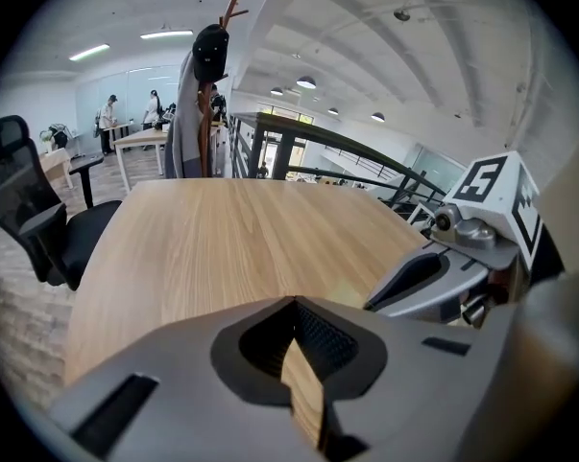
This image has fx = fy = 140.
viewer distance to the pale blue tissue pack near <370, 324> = not in frame
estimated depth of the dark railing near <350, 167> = 5457 millimeters
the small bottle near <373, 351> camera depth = not visible
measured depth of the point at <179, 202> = 356 millimeters
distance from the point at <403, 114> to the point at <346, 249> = 6683 millimeters
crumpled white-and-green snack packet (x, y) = not in frame
